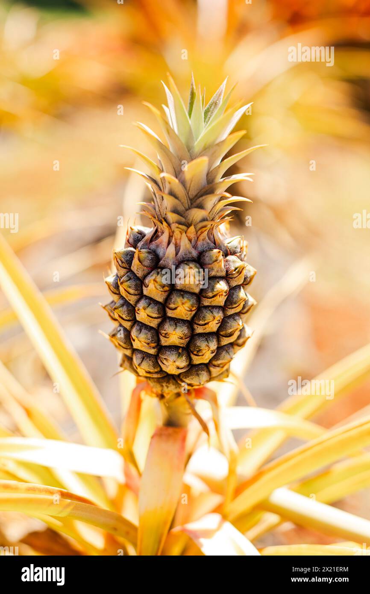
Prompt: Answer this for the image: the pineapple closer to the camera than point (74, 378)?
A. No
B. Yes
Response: B. Yes

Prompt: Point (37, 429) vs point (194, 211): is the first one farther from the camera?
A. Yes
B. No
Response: A. Yes

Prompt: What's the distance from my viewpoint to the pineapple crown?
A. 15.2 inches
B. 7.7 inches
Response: A. 15.2 inches

